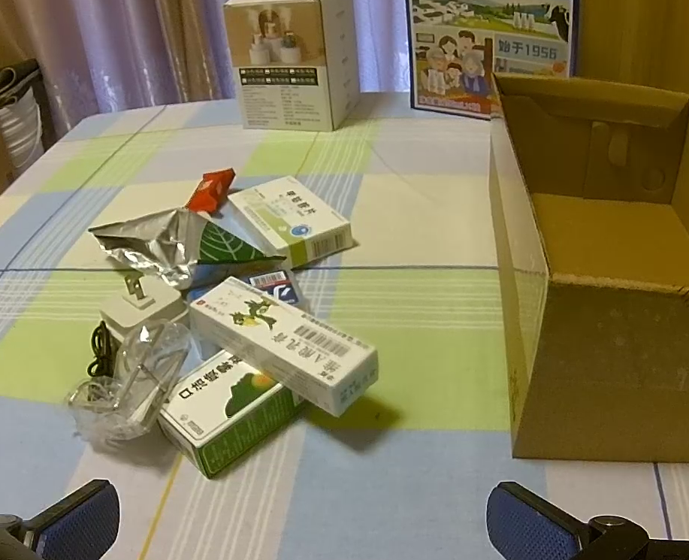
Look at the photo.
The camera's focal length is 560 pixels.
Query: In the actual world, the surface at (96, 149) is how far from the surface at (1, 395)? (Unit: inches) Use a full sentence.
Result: The vector from the surface at (96, 149) to the surface at (1, 395) has a length of 19.1 inches.
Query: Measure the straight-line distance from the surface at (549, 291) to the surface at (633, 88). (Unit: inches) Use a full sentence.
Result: Taking depth into account, the surface at (549, 291) and the surface at (633, 88) are 13.9 inches apart.
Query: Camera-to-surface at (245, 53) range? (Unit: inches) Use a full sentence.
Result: The surface at (245, 53) lies at roughly 26.9 inches from the camera.
